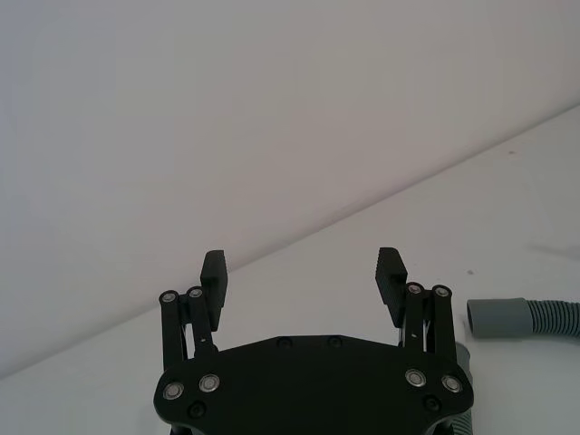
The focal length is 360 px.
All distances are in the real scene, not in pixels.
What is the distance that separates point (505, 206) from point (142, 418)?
392 mm

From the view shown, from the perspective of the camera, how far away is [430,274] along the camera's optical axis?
11.99 inches

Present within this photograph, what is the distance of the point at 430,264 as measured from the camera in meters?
0.315

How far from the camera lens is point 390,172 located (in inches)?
18.01

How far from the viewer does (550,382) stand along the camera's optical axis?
21.5 cm

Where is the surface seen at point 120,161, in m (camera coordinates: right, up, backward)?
(-0.138, 0.047, -0.290)

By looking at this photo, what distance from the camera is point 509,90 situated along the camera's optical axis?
0.502 m

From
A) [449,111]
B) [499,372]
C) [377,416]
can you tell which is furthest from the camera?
[449,111]

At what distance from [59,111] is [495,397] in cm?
34.5

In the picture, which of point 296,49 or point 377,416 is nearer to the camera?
point 377,416

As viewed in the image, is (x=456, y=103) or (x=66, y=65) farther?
(x=456, y=103)

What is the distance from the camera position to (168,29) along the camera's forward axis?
268 millimetres

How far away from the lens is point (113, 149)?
0.931 feet

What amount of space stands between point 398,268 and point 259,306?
0.566ft

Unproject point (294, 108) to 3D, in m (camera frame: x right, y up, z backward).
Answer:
(0.005, 0.110, -0.354)

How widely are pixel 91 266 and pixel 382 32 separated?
36.7cm

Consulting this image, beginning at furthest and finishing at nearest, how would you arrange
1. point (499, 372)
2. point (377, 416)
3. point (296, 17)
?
point (296, 17) > point (499, 372) > point (377, 416)

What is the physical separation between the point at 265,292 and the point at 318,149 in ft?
0.557

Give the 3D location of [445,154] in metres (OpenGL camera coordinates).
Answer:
(0.215, 0.089, -0.488)

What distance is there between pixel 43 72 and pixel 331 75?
0.246 m

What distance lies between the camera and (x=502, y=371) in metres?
0.224

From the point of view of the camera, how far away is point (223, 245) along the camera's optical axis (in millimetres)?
377
